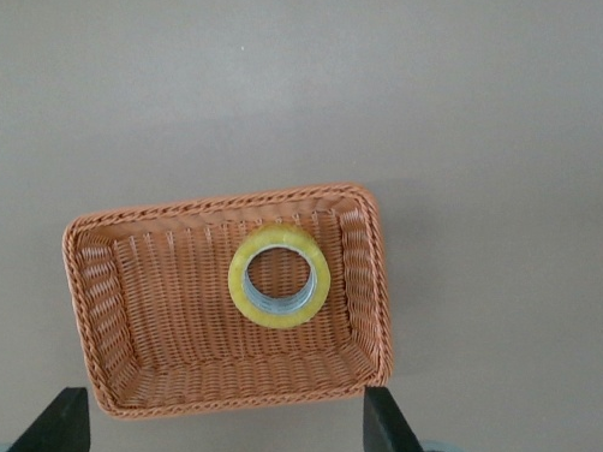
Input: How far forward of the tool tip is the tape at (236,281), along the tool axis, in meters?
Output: 0.342
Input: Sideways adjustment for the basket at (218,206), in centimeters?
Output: left: 3.2
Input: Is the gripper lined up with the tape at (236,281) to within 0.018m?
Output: No.
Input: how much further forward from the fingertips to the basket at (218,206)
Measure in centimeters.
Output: 33.6
